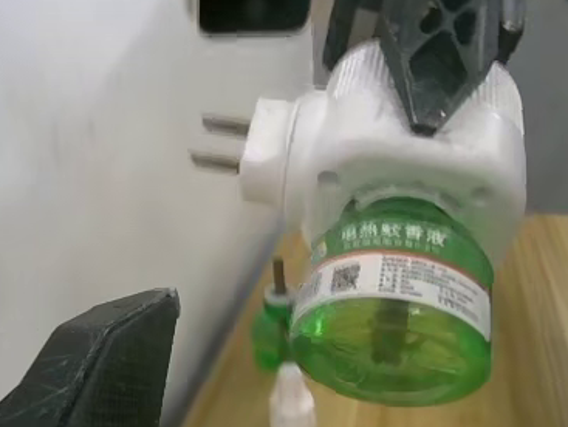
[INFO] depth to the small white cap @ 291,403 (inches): 12.1
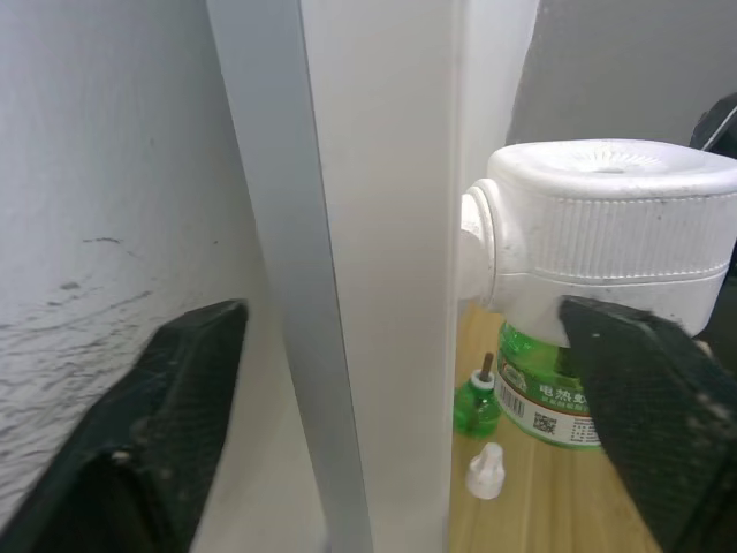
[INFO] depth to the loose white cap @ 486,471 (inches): 10.2
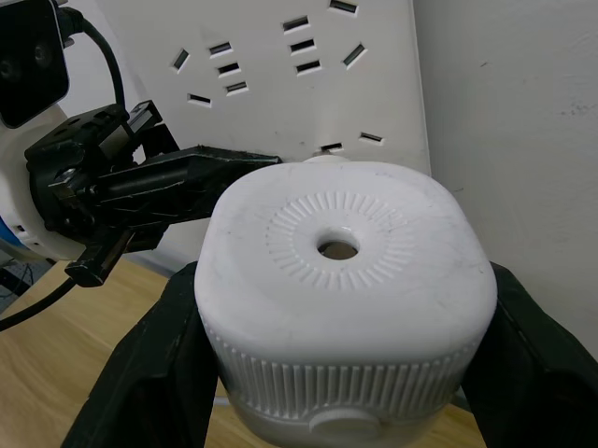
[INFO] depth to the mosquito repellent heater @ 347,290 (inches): 2.6
